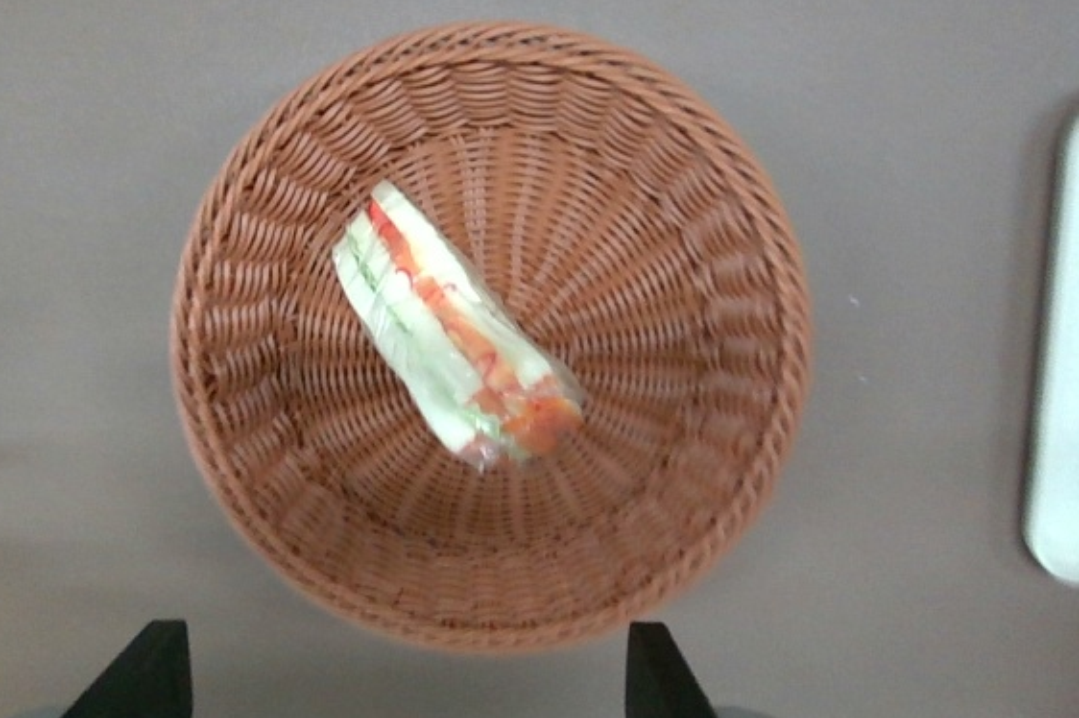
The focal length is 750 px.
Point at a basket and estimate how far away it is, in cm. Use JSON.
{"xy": [265, 482], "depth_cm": 37.1}
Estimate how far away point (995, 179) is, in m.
0.372
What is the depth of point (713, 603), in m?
0.427
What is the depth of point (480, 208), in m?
0.366
